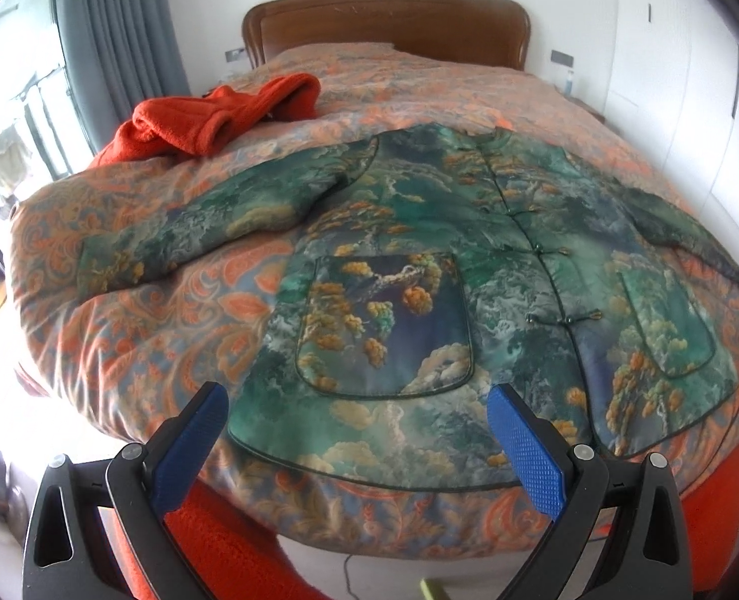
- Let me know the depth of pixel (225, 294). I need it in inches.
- 12.6 inches
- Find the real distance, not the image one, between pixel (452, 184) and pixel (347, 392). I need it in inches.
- 12.4 inches
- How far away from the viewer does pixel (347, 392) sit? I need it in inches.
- 8.7 inches
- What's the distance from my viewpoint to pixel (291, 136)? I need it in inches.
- 20.9 inches
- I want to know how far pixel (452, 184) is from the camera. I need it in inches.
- 15.6 inches
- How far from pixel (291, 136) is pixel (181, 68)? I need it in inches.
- 86.7 inches
